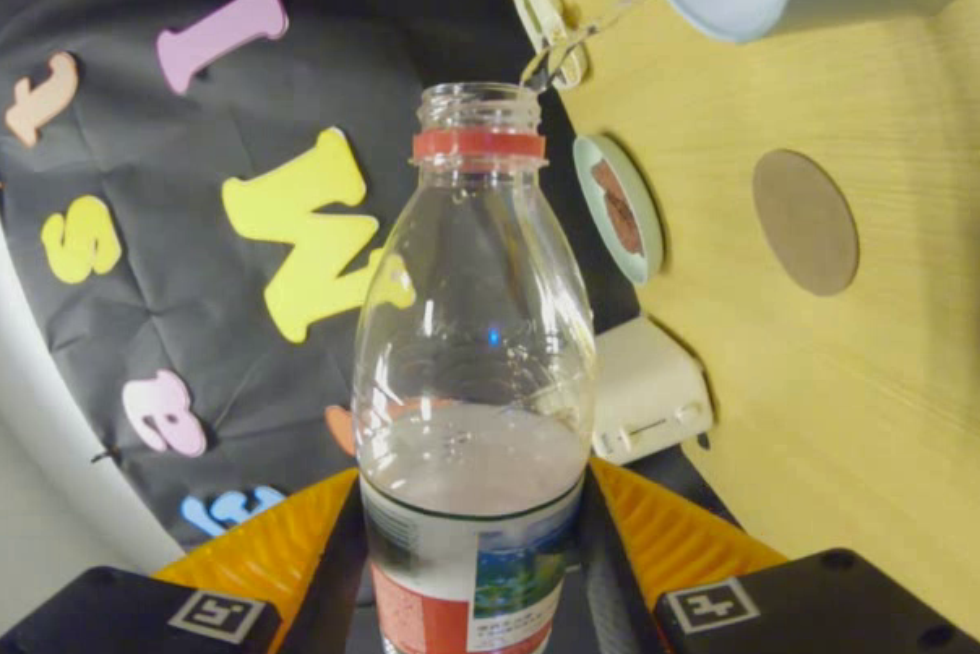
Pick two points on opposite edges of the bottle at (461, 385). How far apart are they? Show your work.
Physical size ≈ 5.0 cm
Edges: (353, 376), (593, 396)
Size in the image = √((593 − 353)² + (396 − 376)²) = 241 px
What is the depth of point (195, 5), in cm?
87.4
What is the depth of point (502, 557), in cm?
9.5
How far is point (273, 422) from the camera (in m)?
1.052
